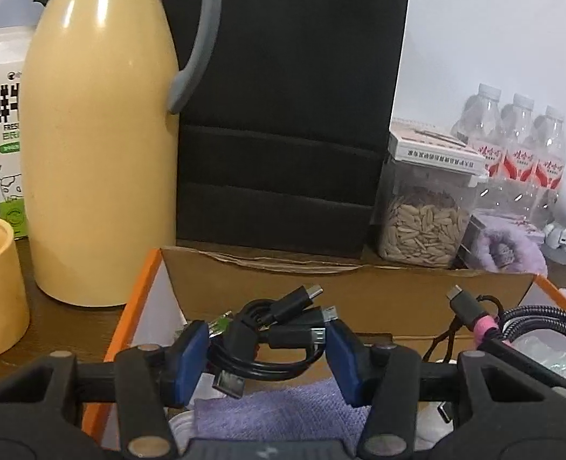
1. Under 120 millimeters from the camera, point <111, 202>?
no
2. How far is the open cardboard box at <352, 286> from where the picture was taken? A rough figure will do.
roughly 301 millimeters
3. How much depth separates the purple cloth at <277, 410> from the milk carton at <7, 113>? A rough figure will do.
roughly 133 millimeters
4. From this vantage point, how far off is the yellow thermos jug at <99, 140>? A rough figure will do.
roughly 261 millimeters
